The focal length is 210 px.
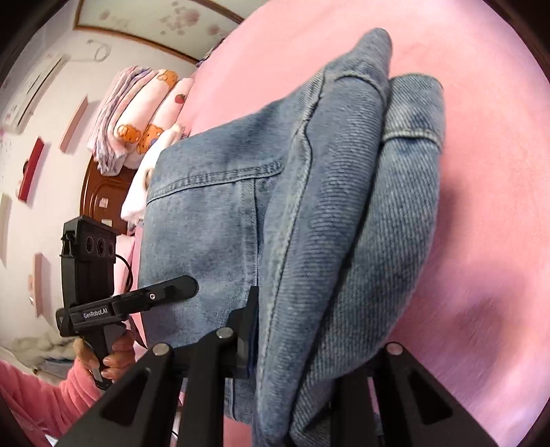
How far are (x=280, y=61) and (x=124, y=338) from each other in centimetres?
45.9

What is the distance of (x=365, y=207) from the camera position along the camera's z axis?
0.059m

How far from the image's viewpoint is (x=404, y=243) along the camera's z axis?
0.170 ft

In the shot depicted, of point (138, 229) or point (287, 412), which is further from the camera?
point (138, 229)

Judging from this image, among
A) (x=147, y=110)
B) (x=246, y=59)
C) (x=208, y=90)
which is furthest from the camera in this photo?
(x=147, y=110)

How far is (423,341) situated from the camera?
8.9 cm

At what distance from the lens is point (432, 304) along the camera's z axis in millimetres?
92

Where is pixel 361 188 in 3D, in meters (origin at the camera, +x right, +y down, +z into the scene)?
(0.025, -0.014, 0.058)

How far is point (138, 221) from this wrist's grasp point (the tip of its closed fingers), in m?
0.670

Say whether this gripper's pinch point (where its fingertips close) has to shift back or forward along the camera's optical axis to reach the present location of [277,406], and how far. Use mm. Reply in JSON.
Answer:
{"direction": "back", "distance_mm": 71}

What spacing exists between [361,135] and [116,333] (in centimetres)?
27.4

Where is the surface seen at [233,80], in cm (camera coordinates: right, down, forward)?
(-11.0, -39.3, 41.4)

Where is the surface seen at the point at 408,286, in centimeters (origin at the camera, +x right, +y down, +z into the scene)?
(3.9, 1.5, 5.2)

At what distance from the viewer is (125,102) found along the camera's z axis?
0.781m

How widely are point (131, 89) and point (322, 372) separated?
1.446 m

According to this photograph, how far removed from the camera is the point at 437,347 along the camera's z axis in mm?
81

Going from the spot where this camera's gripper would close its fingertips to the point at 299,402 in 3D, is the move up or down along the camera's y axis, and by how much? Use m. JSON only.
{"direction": "down", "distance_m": 0.024}

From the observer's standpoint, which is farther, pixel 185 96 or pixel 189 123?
pixel 185 96

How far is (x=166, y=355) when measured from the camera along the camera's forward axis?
6.5cm

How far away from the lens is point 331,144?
0.061 meters

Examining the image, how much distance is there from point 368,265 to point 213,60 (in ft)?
4.109

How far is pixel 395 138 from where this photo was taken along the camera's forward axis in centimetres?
5.3

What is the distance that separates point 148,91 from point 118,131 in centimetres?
30.8

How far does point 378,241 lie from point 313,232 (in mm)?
20

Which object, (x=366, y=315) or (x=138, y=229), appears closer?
(x=366, y=315)

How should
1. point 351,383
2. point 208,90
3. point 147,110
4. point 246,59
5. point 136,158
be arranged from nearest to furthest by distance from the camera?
1. point 351,383
2. point 246,59
3. point 208,90
4. point 147,110
5. point 136,158

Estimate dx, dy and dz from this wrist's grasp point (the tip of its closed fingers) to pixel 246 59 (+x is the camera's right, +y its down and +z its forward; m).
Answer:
(-0.080, -0.494, 0.268)
